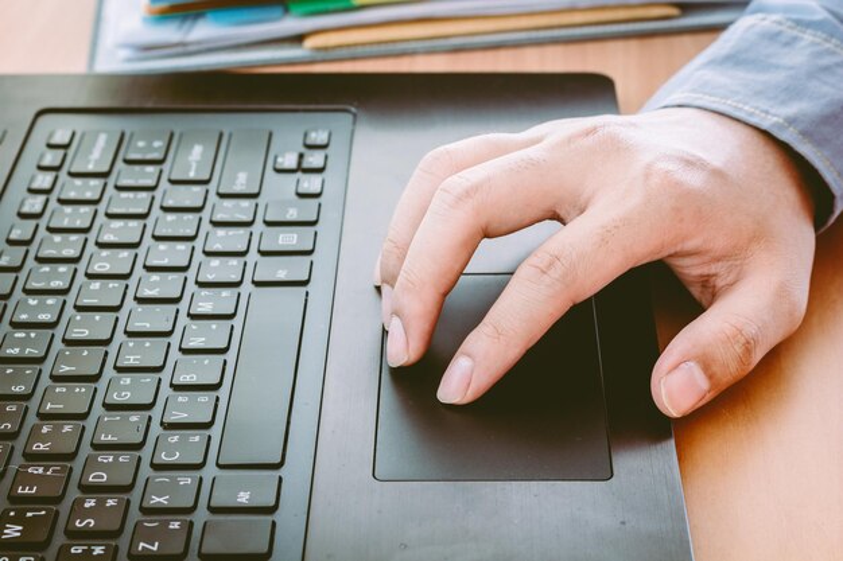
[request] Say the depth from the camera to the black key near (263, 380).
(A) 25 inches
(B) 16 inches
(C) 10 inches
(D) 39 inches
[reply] B
